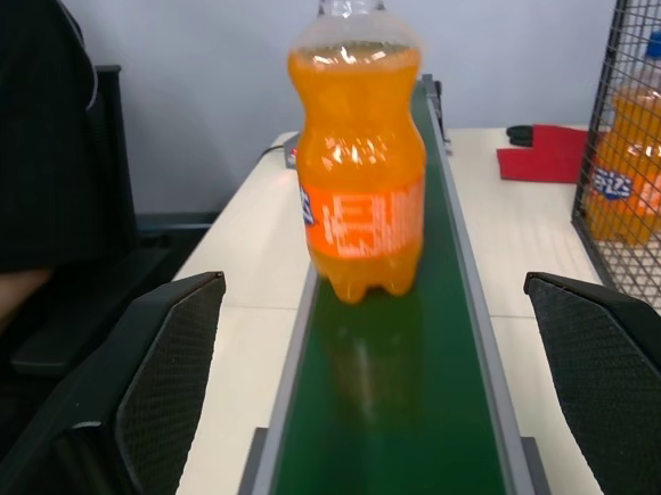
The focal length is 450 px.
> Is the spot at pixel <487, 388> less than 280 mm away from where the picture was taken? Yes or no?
yes
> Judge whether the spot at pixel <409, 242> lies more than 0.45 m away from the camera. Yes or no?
no
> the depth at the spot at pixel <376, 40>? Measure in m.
0.188 m
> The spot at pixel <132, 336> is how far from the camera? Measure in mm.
68 mm
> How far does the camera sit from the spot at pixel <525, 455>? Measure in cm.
15.2 cm
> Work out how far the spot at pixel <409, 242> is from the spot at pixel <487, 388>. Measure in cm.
7.6 cm
